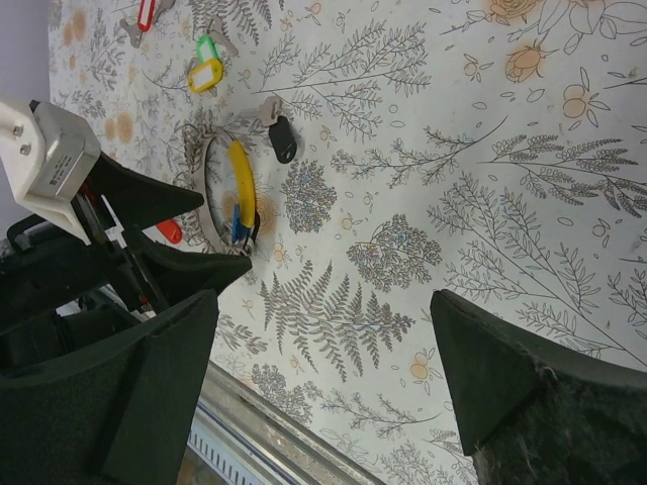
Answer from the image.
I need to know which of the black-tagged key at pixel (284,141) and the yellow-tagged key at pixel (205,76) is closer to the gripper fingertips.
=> The black-tagged key.
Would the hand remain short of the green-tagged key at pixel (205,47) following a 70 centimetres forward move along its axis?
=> Nope.
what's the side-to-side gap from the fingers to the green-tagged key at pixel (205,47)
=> Left 11.7 centimetres.
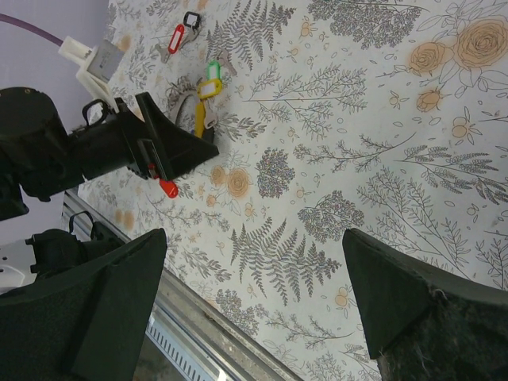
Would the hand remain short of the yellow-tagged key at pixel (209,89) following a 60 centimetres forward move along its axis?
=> Nope.
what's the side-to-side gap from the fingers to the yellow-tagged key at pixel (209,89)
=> Left 6.9 centimetres.
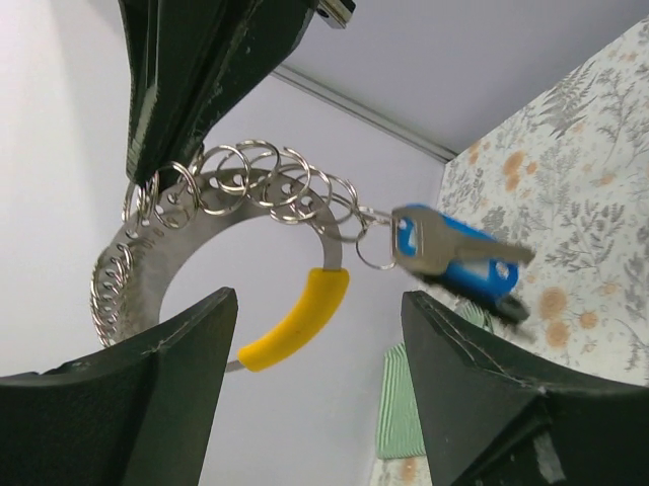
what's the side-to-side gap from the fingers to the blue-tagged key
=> Right 4.5 centimetres.
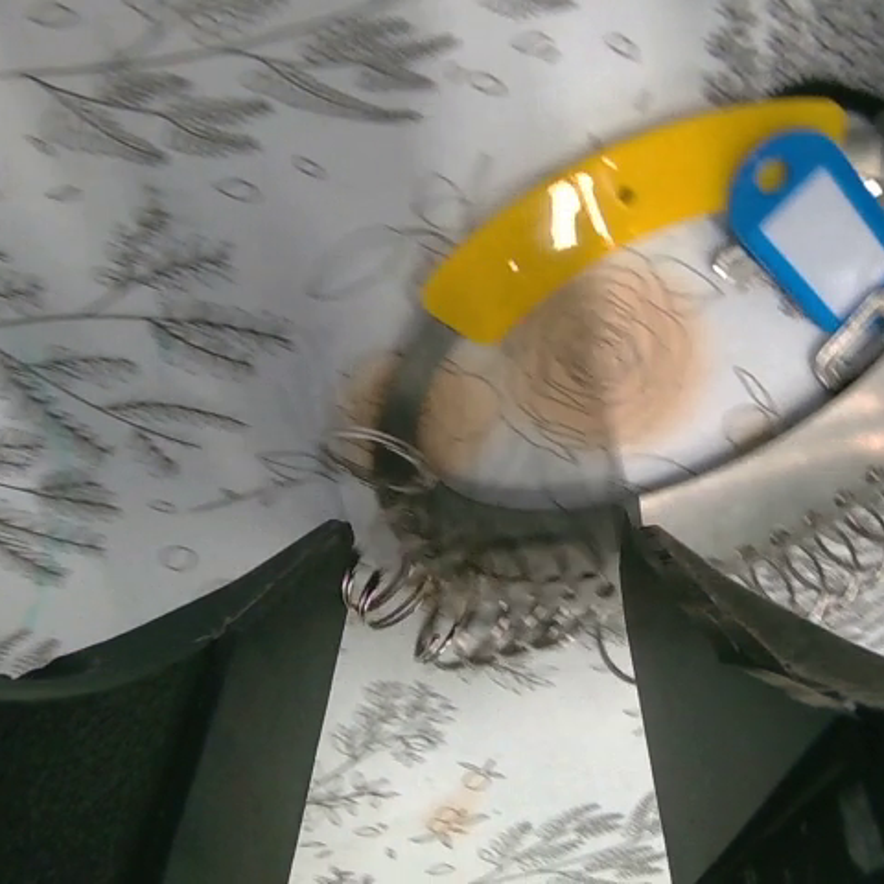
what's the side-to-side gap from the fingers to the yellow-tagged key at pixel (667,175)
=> Right 3.4 centimetres.
